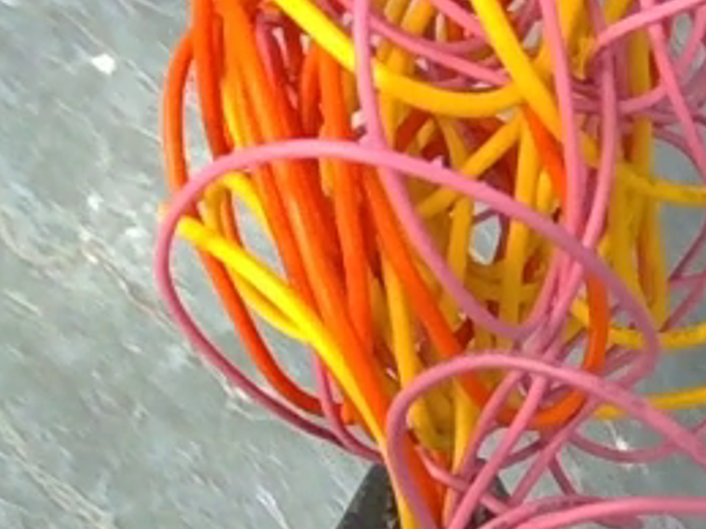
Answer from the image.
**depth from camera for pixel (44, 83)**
0.290 m or so.

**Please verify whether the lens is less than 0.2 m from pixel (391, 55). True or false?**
true

